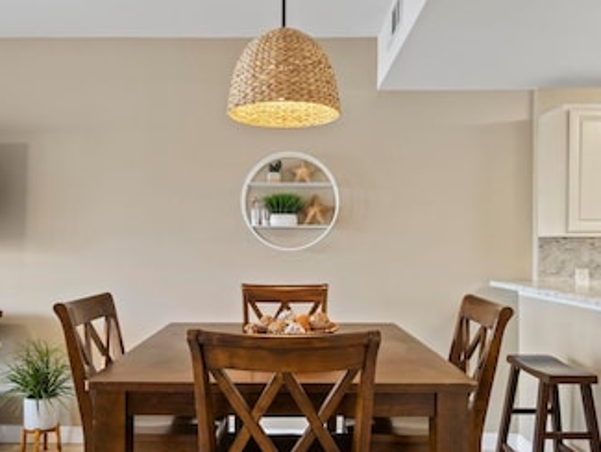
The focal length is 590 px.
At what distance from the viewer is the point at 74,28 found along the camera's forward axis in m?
3.64

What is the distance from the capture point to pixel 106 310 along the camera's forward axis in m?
2.40

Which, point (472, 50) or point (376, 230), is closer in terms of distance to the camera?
point (472, 50)

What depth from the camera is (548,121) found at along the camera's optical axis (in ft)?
11.9

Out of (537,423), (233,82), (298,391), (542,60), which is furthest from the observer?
(542,60)

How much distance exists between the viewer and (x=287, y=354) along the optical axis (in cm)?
145

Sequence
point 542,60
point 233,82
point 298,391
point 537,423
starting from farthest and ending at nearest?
point 542,60, point 537,423, point 233,82, point 298,391

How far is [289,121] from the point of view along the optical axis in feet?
8.27

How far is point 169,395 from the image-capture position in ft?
5.60

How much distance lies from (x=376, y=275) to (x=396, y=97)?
3.70ft

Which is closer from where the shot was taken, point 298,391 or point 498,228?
point 298,391

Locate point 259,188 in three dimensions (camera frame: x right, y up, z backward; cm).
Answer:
(-26, 24, -374)

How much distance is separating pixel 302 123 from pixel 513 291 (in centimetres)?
200

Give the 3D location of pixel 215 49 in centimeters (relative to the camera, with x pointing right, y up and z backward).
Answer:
(-54, 111, -378)

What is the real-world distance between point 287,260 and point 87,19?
73.3 inches

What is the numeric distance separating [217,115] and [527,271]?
219 centimetres

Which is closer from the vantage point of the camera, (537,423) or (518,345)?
(537,423)

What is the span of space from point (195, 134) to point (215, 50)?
1.78 ft

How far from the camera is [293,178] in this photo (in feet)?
12.2

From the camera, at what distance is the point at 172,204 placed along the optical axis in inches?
147

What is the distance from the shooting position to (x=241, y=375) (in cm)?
181

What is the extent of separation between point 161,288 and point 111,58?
4.89ft

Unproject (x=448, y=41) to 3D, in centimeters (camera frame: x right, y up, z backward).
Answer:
(71, 89, -292)
